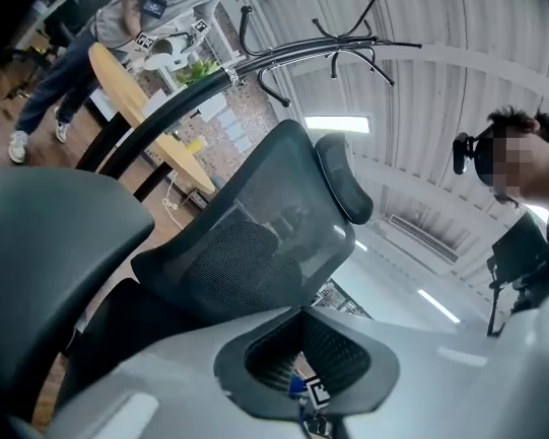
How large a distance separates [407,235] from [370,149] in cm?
144.6

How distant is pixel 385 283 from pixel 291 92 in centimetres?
422.8

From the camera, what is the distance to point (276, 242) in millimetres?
368

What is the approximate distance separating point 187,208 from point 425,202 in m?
3.351

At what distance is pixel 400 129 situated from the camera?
131.6 cm

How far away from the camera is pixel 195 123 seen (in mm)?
2115

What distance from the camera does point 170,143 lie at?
546 millimetres

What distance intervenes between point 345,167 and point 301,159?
0.587ft

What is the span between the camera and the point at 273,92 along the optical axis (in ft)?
0.913

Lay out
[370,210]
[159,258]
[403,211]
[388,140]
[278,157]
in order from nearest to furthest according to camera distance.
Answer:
[159,258] → [278,157] → [370,210] → [388,140] → [403,211]

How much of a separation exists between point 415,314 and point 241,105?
5.263 meters

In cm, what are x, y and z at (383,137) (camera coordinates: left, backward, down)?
(-139.0, -160.1, -111.9)

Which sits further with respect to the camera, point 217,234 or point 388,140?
point 388,140

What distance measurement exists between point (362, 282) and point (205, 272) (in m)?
3.890

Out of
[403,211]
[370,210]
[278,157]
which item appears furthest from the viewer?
[403,211]

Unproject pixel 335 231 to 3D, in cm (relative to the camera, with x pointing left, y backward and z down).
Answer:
(-19.6, -46.9, 3.9)

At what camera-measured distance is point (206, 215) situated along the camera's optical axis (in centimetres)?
27.9

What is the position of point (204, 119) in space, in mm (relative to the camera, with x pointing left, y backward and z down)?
(427, -809, -595)

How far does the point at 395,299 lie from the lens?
2.517 m

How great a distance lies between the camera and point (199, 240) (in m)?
0.279

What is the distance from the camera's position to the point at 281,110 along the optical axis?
2.385 m

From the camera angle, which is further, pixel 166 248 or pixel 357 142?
pixel 357 142

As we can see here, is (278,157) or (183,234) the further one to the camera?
(278,157)
